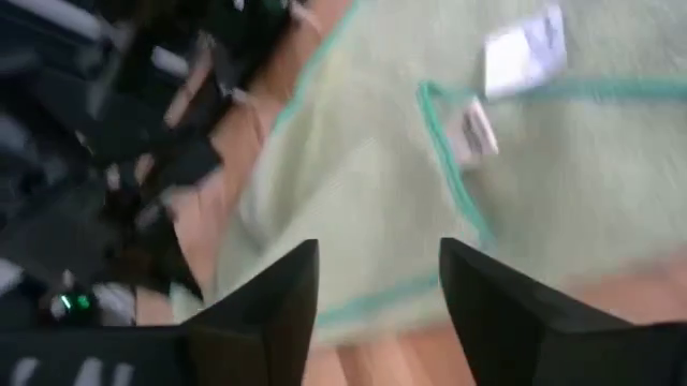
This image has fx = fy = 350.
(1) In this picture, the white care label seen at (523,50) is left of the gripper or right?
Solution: Right.
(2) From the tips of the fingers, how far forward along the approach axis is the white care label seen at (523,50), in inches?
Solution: Approx. 3.6 inches.
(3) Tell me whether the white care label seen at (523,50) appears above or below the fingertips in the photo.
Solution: Above.
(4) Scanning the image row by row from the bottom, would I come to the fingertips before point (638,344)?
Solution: No.
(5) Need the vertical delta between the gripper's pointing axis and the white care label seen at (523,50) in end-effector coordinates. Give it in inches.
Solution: Up 2.5 inches.
